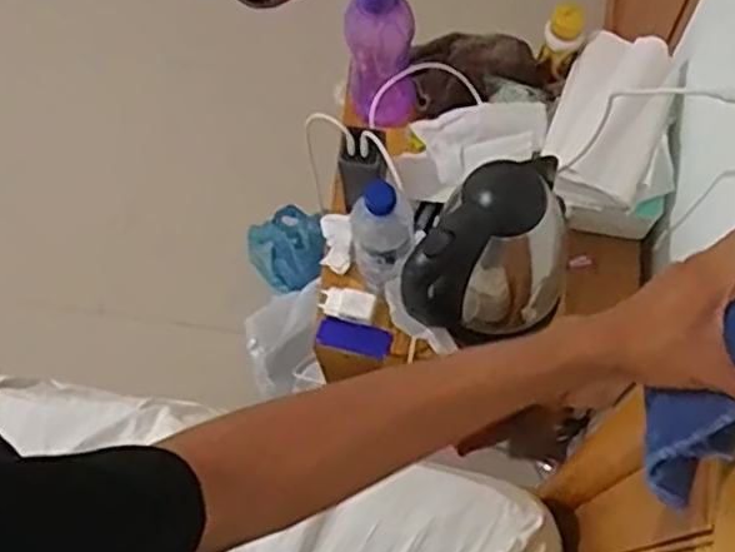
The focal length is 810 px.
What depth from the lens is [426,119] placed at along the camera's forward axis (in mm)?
1031

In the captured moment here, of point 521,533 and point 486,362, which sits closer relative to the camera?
point 486,362

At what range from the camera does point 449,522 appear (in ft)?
2.977

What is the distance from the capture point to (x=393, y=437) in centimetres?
41.4

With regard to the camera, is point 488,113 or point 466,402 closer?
point 466,402

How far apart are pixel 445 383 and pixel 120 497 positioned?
0.549 feet

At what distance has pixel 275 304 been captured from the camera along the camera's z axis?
5.065 ft

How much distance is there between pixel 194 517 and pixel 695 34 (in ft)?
2.922

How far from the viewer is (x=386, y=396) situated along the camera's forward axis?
41.8 centimetres

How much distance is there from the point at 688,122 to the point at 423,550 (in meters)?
0.583

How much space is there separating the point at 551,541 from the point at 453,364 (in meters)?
0.570

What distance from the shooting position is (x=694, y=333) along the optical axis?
0.437 metres

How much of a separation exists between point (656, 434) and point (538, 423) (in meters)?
1.057

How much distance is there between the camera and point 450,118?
101.0cm

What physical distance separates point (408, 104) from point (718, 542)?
721 millimetres

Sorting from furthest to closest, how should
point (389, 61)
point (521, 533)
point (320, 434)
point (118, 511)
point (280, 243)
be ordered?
point (280, 243) > point (389, 61) > point (521, 533) > point (320, 434) > point (118, 511)

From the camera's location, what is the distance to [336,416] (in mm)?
415

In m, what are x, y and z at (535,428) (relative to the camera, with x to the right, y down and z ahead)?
(0.317, 0.288, 1.500)

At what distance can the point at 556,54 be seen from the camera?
99.8 cm

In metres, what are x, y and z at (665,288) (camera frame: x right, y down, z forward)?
(0.172, 0.007, 0.455)

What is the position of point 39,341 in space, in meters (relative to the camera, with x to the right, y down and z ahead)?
(-0.762, 0.154, 1.974)

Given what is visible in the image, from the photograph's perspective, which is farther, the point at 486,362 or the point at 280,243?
the point at 280,243

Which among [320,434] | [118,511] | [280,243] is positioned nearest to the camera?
[118,511]
